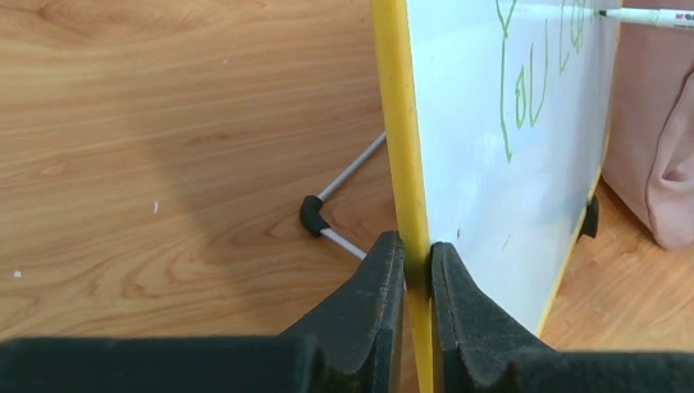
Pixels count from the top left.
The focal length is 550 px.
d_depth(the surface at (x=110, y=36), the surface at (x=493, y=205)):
15.9 centimeters.
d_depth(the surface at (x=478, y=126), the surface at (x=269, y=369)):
12.1 centimeters.
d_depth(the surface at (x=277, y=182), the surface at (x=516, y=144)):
13.2 centimeters.
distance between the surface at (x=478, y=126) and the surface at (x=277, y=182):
18.5 centimeters.
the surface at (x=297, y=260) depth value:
29.7 centimeters.
